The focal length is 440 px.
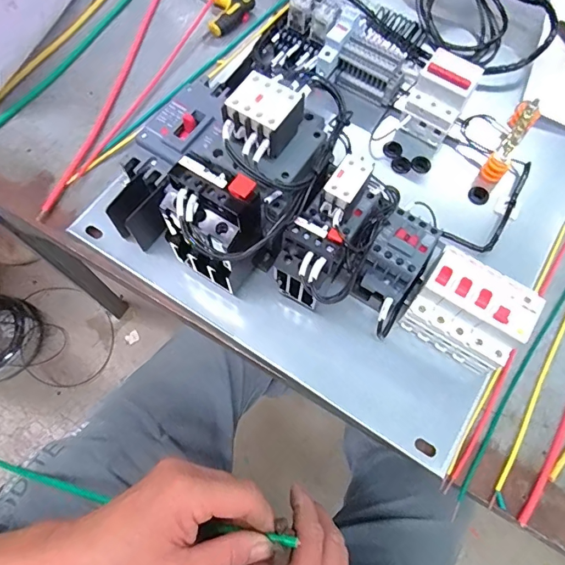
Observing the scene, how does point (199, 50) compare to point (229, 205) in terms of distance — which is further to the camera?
point (199, 50)

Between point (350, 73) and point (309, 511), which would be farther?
point (350, 73)

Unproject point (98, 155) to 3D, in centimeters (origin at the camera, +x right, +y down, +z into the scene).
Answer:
(-20.4, -14.1, 49.4)

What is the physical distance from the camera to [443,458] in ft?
1.23

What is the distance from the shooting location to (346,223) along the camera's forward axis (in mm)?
368

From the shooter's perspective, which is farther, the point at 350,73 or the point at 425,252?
the point at 350,73

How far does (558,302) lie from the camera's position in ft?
1.45

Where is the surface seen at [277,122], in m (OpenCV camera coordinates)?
(-0.004, -0.117, 0.322)

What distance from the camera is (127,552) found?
271mm

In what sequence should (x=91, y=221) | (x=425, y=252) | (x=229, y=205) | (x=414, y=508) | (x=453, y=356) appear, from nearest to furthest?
(x=229, y=205)
(x=425, y=252)
(x=453, y=356)
(x=91, y=221)
(x=414, y=508)

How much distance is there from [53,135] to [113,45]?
148 mm

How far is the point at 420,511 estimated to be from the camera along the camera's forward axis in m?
0.51

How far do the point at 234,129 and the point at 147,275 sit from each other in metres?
0.18

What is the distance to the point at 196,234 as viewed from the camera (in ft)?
1.11

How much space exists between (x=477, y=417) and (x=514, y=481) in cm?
6.0

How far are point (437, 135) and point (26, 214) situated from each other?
44.8cm

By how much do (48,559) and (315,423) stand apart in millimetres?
771

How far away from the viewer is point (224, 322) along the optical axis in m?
0.46

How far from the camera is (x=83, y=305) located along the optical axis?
107.6cm

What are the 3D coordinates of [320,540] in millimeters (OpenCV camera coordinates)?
(29, 196, 331)

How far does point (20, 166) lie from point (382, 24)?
451 mm

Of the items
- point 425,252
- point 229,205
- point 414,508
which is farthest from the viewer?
point 414,508

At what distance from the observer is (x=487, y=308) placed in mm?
352
